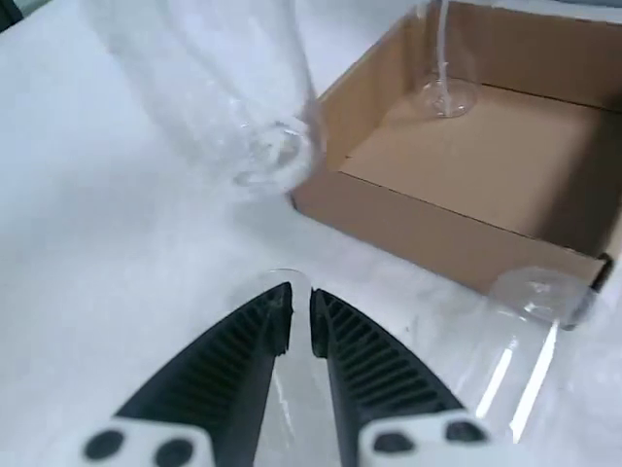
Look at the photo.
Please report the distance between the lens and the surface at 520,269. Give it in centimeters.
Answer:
17.3 centimeters
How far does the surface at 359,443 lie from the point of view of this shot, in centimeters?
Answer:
7.6 centimeters
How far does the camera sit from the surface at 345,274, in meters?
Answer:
0.226 meters
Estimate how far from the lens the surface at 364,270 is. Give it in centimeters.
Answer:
22.5 centimeters
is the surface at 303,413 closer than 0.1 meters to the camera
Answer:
no
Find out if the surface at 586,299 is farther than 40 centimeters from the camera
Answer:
no
